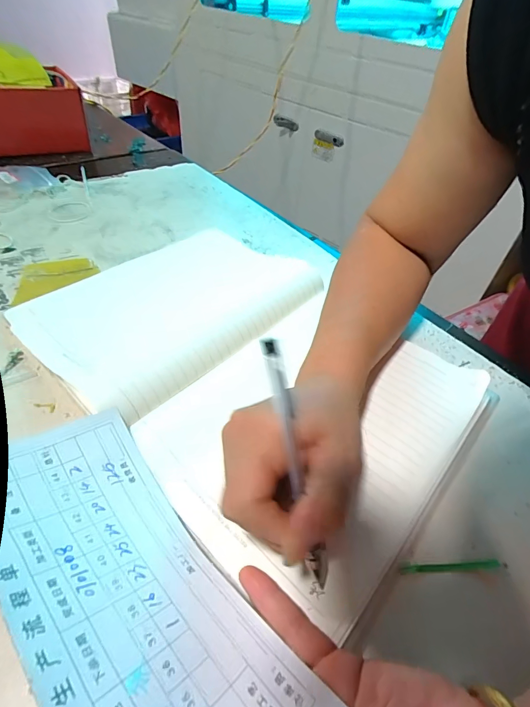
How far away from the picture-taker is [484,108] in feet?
0.707

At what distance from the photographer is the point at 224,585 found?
0.675 feet

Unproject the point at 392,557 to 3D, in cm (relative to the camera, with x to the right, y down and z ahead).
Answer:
(7.6, 12.2, 22.4)

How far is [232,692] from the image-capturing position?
0.538 ft

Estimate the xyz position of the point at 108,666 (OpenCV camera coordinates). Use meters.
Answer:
(-0.063, 0.125, 0.154)

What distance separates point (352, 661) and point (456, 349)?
28.0cm

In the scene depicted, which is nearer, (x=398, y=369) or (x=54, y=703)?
(x=54, y=703)

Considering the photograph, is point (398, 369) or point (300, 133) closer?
point (398, 369)

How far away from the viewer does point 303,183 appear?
1.234 meters

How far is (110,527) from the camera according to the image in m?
0.210

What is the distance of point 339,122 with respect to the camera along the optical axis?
3.560 feet

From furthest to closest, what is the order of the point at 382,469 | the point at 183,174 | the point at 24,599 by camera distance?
1. the point at 183,174
2. the point at 382,469
3. the point at 24,599

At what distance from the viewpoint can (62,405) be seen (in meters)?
0.292

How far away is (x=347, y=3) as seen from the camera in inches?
58.09

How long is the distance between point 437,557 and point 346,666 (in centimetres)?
8.9

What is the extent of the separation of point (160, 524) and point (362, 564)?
0.121m

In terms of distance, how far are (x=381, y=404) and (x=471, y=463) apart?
76 millimetres

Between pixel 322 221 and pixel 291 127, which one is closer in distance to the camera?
pixel 291 127

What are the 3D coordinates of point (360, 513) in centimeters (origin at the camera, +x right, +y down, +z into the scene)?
(6.2, 10.3, 24.1)

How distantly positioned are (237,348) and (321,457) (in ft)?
0.498

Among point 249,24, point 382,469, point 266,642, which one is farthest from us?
point 249,24

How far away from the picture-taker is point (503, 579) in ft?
0.748

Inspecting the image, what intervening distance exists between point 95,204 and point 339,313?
0.403 meters
